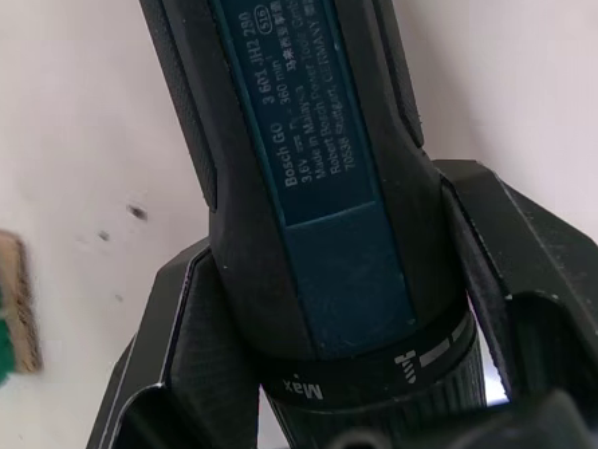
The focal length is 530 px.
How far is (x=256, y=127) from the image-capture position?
0.06 meters

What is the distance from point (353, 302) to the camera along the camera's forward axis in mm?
71

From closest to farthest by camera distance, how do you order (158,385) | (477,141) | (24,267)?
(158,385)
(477,141)
(24,267)

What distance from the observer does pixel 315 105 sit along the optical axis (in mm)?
64

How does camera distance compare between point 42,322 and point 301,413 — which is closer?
point 301,413

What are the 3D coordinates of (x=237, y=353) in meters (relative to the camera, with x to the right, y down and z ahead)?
(-0.009, 0.019, 0.080)

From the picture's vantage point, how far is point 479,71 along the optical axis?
101 mm

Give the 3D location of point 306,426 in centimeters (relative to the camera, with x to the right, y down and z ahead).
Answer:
(0.1, 3.0, 8.1)

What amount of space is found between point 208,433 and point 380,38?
0.05m

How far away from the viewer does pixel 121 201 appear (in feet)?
0.41

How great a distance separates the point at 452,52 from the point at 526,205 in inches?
1.71

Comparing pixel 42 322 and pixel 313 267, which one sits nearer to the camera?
pixel 313 267

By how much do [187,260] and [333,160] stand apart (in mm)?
30

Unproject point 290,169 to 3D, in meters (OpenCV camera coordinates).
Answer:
(-0.001, -0.007, 0.066)

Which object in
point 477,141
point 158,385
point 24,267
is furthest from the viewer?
point 24,267

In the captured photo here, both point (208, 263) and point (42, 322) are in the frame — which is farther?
point (42, 322)

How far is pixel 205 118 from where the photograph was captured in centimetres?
6.6

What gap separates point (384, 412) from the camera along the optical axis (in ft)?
0.25

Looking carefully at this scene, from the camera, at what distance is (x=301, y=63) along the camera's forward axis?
62 millimetres

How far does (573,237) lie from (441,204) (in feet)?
0.06

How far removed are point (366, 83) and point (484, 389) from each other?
0.06m

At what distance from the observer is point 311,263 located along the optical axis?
0.07m
